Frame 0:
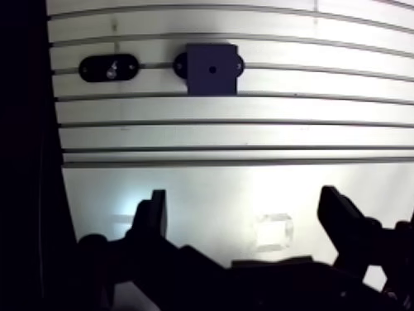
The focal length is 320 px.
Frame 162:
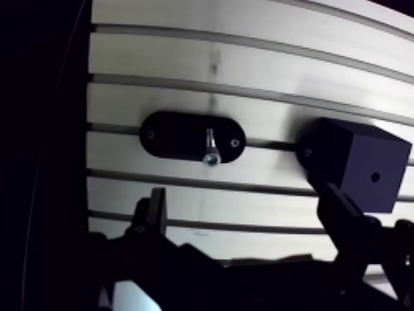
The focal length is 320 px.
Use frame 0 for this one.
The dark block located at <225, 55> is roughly 7.4 cm across.
